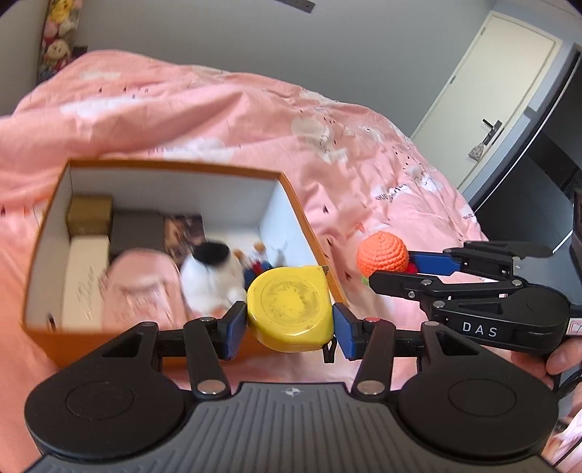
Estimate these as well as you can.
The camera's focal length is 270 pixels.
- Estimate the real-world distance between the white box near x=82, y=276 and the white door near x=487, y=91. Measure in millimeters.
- About 2650 mm, straight-line.
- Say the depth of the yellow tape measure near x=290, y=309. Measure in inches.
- I'd estimate 5.5 in.
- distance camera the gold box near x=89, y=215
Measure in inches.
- Around 10.1 in.
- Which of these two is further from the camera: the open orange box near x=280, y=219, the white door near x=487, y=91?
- The white door is more distant.
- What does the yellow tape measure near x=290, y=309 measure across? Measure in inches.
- Somewhere near 1.8 in.
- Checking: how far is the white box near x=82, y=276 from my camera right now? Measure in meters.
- 0.237 m, roughly.
